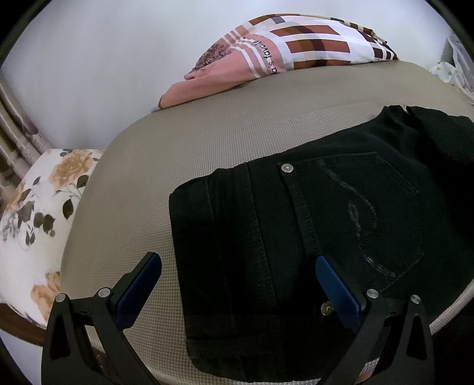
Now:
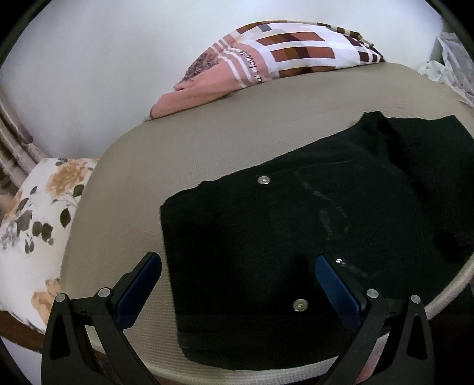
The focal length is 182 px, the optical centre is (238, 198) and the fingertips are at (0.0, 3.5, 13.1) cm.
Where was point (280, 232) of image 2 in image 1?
[306, 225]
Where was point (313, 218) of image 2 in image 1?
[340, 211]
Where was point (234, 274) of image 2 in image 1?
[253, 273]
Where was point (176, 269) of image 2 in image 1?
[184, 266]
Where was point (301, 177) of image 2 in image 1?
[326, 167]
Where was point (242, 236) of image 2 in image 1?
[261, 230]
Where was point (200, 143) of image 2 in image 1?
[211, 132]
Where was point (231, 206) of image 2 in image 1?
[250, 196]
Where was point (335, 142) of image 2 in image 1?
[358, 133]
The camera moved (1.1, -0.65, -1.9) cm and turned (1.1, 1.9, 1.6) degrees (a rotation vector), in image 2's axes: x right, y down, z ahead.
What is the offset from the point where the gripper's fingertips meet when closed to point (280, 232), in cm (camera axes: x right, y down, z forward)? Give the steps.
Match in image 1: (306, 225)
Lens distortion: too large to triangulate
Depth by eye ≈ 14.4 cm
Right of the camera ≈ 3.5 cm
Down from the camera ≈ 2.7 cm
Offset = (right, down, depth) - fingertips = (3.5, 2.7, 14.4) - (0.0, 3.5, 13.1) = (3.5, -0.8, 1.3) cm
Would the fingertips close on that exact spot? maybe
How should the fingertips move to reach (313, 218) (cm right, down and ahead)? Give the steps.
Match in image 1: (340, 211)
Lens distortion: too large to triangulate
Depth by eye ≈ 14.5 cm
Right of the camera ≈ 6.4 cm
Down from the camera ≈ 1.7 cm
Offset = (right, down, depth) - fingertips = (6.4, 1.7, 14.5) - (0.0, 3.5, 13.1) = (6.4, -1.8, 1.4) cm
Would the fingertips close on that exact spot? no
